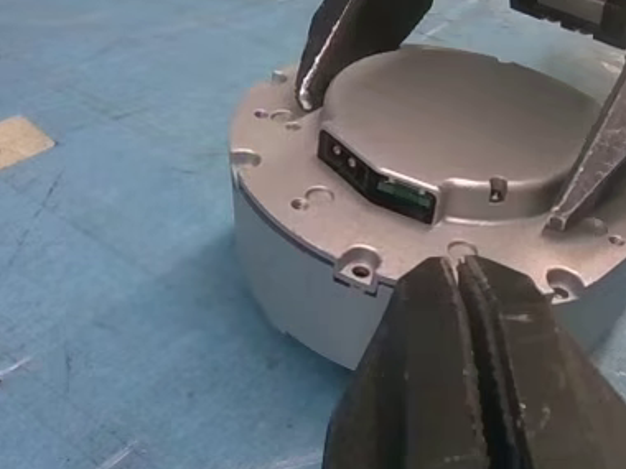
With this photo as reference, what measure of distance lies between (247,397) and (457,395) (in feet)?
0.250

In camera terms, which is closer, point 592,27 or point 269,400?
point 269,400

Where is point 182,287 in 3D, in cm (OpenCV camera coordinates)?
(-3.0, 1.3, 15.8)

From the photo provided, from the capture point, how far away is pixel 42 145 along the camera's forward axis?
0.207m

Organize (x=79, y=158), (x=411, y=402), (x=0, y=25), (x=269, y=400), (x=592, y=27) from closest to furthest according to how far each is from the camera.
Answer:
(x=411, y=402)
(x=269, y=400)
(x=592, y=27)
(x=79, y=158)
(x=0, y=25)

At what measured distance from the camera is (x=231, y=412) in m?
0.131

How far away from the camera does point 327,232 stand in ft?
0.370

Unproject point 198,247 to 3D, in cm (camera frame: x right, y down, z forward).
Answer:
(-2.9, 0.3, 17.0)

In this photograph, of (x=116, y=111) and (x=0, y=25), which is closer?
(x=116, y=111)

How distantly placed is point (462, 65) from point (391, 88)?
21mm

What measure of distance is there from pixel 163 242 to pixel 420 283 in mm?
100

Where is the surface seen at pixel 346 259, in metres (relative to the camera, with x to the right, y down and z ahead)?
(0.006, 0.004, 0.109)

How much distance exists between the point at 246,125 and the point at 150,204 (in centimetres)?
5.7

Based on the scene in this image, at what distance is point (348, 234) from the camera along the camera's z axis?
4.44 inches

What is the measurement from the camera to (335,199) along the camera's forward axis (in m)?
0.120

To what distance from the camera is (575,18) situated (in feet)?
0.525

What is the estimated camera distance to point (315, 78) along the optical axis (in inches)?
5.49

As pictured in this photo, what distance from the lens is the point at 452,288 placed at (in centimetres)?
8.5

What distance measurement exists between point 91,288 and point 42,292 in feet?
0.036

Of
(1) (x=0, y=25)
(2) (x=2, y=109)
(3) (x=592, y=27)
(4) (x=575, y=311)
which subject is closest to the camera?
(4) (x=575, y=311)

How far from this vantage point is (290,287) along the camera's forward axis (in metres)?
0.120

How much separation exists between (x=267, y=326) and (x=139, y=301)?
0.031 metres

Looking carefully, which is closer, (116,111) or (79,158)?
(79,158)
